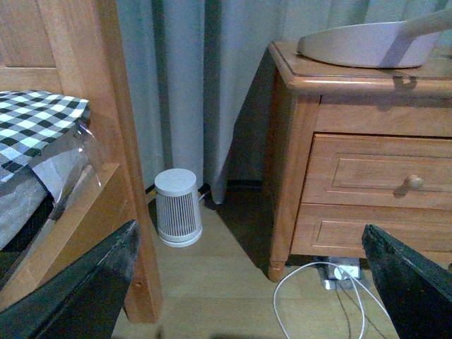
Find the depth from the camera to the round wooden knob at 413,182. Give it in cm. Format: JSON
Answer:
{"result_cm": 49.9}
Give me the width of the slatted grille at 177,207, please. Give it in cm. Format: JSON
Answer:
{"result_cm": 10.5}
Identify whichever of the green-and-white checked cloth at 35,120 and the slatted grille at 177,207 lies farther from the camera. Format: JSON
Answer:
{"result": "slatted grille"}
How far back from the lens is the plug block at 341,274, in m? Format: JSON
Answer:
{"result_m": 0.725}
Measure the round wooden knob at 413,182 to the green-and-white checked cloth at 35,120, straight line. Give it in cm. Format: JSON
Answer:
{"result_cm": 57.7}
